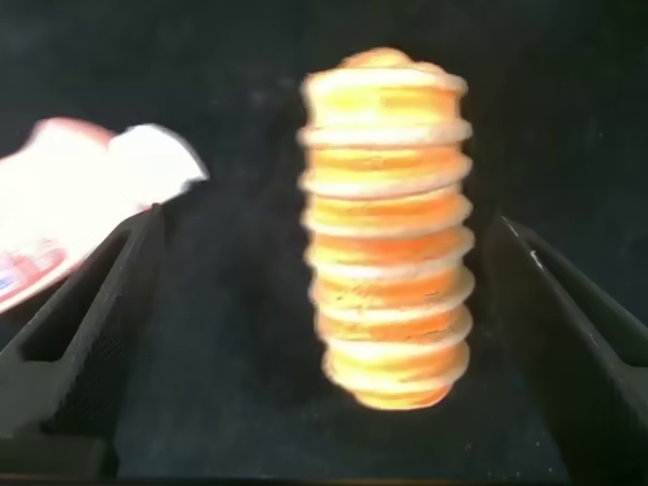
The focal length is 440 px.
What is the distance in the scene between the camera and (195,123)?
0.165 metres

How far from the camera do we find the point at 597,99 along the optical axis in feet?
0.591

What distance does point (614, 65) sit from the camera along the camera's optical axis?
176 mm

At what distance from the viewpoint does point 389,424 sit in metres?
0.223

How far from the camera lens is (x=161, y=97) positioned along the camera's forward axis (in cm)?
15.8

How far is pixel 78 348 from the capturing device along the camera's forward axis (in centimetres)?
7.4

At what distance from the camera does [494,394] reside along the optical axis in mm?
224

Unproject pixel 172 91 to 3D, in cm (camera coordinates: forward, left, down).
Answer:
(15.8, 5.6, -5.6)

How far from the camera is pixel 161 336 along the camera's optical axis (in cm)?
19.3

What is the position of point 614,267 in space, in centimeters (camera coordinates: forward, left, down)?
(20.7, -13.1, 1.1)

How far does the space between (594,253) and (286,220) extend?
13.8 centimetres

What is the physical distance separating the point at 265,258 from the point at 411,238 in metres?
0.071

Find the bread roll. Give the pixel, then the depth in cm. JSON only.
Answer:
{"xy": [386, 226], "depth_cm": 13.9}

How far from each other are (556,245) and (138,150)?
176 millimetres

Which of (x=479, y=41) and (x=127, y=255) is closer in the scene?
(x=127, y=255)

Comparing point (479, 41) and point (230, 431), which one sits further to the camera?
point (230, 431)

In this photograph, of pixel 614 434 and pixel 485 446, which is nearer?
pixel 614 434

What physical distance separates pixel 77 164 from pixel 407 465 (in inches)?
8.35
